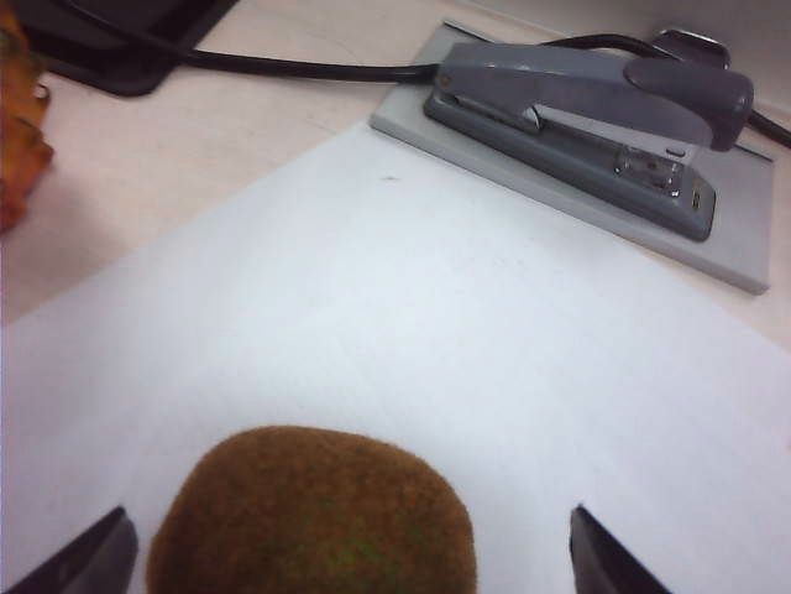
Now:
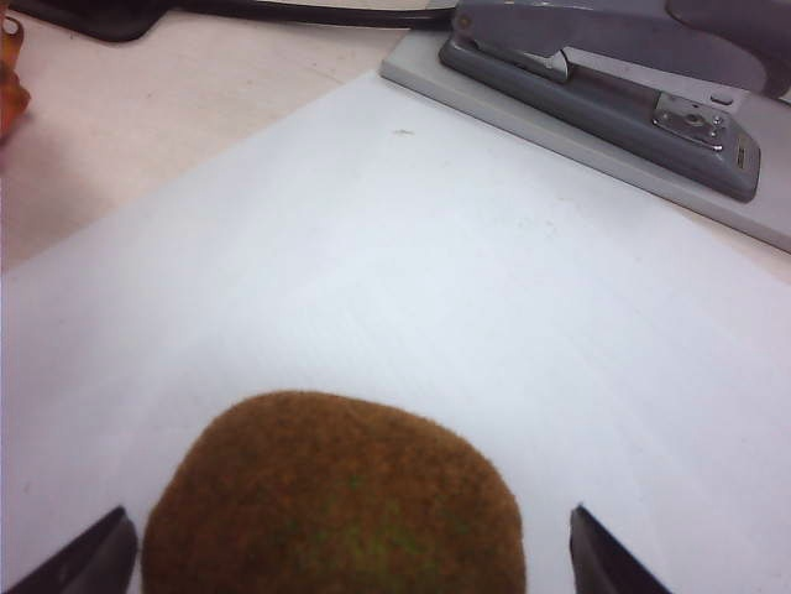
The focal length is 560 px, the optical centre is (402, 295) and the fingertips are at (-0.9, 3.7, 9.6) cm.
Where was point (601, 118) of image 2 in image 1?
[570, 166]
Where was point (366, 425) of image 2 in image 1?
[336, 453]
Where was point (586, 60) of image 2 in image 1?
[554, 115]
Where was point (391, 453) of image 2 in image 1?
[357, 476]
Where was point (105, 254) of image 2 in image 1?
[119, 294]
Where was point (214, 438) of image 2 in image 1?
[205, 472]
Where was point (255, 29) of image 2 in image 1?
[255, 83]
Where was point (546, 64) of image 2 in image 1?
[520, 118]
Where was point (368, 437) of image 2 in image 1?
[338, 463]
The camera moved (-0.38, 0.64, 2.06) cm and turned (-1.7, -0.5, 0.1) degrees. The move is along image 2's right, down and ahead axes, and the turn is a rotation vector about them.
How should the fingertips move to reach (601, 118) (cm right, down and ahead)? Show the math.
In image 1: (570, 166)
Lens distortion: small
Without the rotation = (570, 166) rotated by (1.7, 0.5, -0.1) degrees = (576, 148)
Shift in y = 148 − 118 = 30 px
Pixels from centre = 148 − 295 = -147 px
Depth = (focal length × move down − pixels from centre × move ahead) / shift = (560 × 0.64 − (-147) × 2.06) / 30 = (358.4 − (-302.82)) / 30 = 661.22 / 30 = 22.0 cm
Right of the camera = (x − centre x) × depth / focal length = (601 − 402) × 22.0 / 560 = 7.8 cm
Down from the camera = (y − centre y) × depth / focal length = (118 − 295) × 22.0 / 560 = -7.0 cm
Offset = (right, down, depth) − fingertips = (7.8, -7.0, 22.0) − (-0.9, 3.7, 9.6) = (8.7, -10.7, 12.4) cm
Between the fingers? no
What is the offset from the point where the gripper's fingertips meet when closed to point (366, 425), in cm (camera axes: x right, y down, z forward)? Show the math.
In image 1: (336, 453)
Lens distortion: small, but the parallax is too slight for a reliable depth
Estimated depth ≈ 10.3 cm
Right of the camera = (x − centre x) × depth / focal length = (366 − 402) × 10.3 / 560 = -0.7 cm
Down from the camera = (y − centre y) × depth / focal length = (425 − 295) × 10.3 / 560 = 2.4 cm
Offset = (right, down, depth) − fingertips = (-0.7, 2.4, 10.3) − (-0.9, 3.7, 9.6) = (0.2, -1.3, 0.7) cm
Between the fingers? maybe
